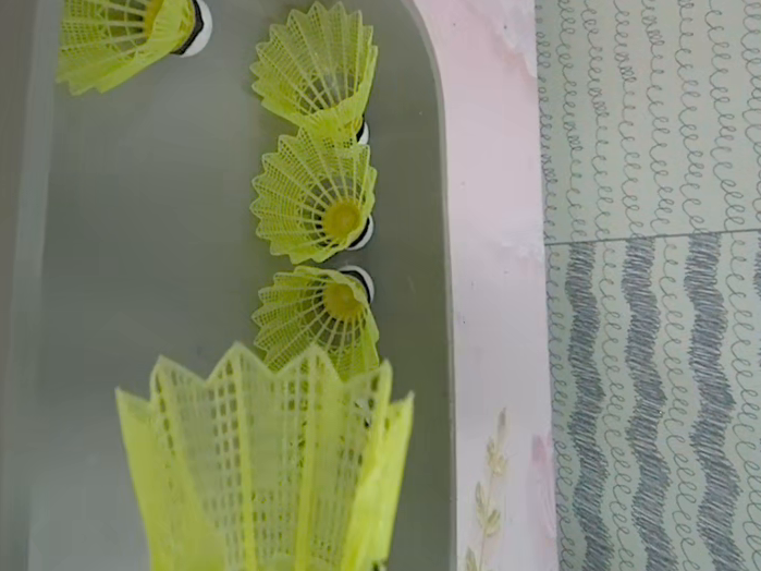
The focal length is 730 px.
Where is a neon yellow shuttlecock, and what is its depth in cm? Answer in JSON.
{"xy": [310, 72], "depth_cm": 37.3}
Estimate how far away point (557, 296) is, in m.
0.77
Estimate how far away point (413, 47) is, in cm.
39.5
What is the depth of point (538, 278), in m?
0.68
